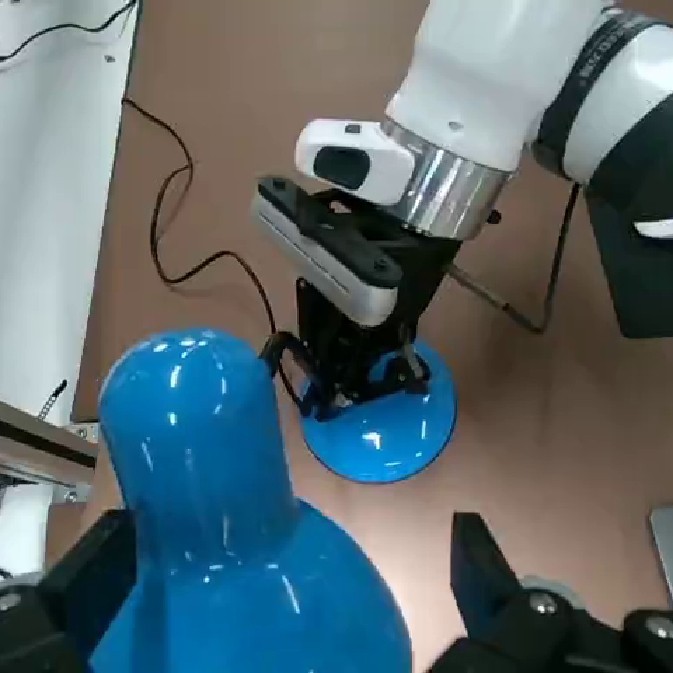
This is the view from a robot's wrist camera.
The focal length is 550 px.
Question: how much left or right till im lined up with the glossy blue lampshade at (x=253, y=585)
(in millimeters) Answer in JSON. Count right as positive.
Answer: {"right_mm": -12}

